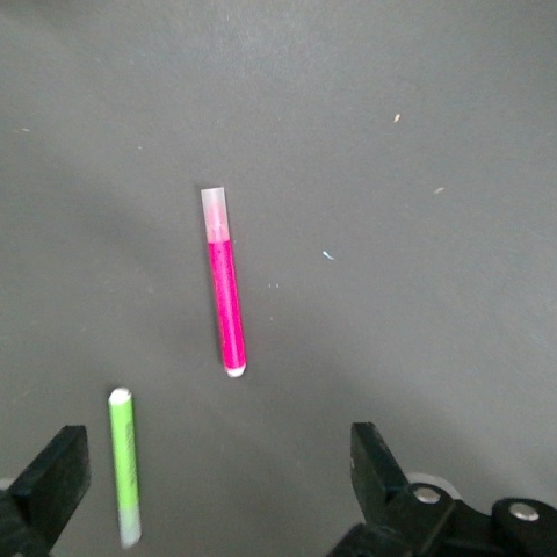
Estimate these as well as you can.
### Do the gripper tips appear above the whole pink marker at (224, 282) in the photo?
no

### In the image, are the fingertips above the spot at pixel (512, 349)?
no

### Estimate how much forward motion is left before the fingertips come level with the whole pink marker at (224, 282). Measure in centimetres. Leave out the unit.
14.8

